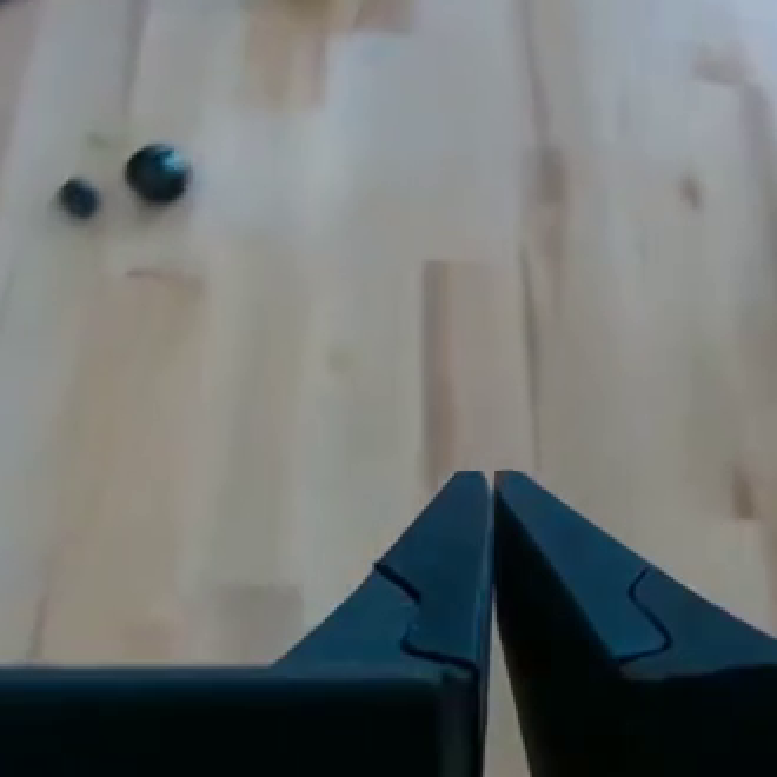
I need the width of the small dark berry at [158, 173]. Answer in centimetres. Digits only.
2.4
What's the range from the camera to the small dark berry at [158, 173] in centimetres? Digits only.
30.9
